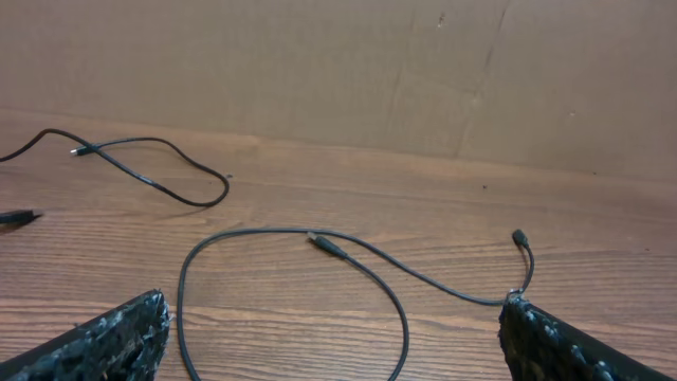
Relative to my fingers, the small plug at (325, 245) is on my left.
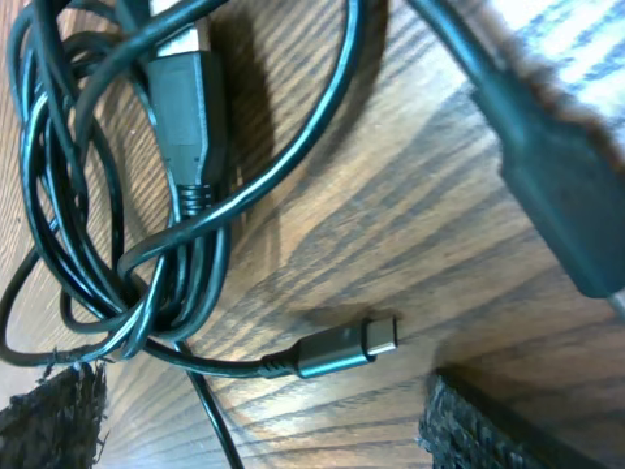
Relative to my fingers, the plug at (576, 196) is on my right.
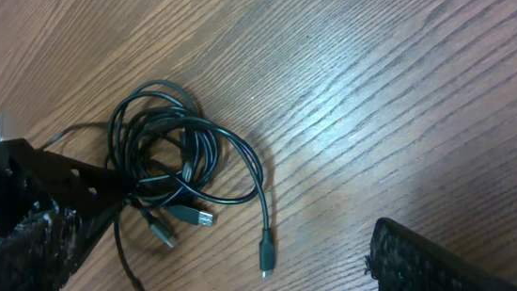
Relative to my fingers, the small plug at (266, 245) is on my right.
